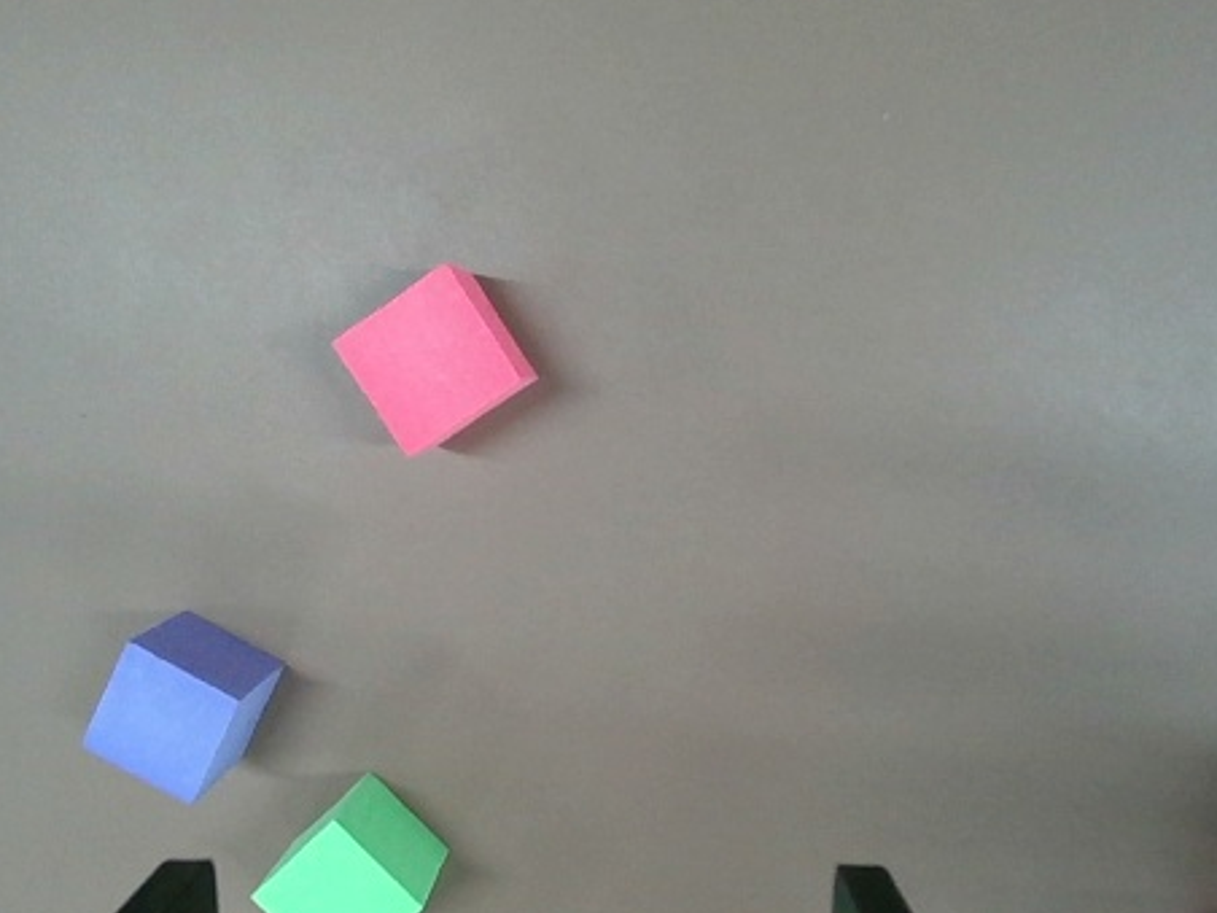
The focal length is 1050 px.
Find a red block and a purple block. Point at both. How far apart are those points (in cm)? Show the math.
Red block: pixel (434, 359), depth ≈ 44.9 cm
Purple block: pixel (181, 709), depth ≈ 48.3 cm
Gap across the image ≈ 19.9 cm
Depth gap = 48.3 - 44.9 = 3.4 cm
Straight-line distance = sqrt(gap across the image^2 + depth gap^2) = sqrt(19.9^2 + 3.4^2) = 20.2 cm
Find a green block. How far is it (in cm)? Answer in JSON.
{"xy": [345, 879], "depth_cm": 48.9}
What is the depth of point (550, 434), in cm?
51.0
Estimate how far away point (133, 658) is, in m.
0.480
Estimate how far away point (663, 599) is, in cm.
51.9
